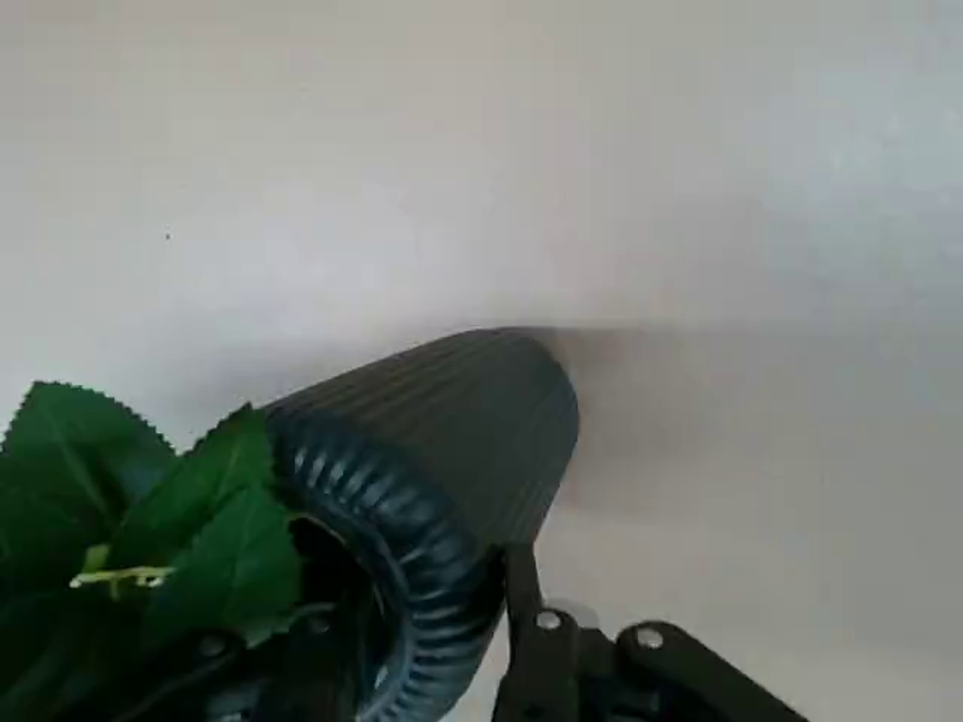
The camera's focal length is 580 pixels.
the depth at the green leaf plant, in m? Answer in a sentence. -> The green leaf plant sits about 0.113 metres away.
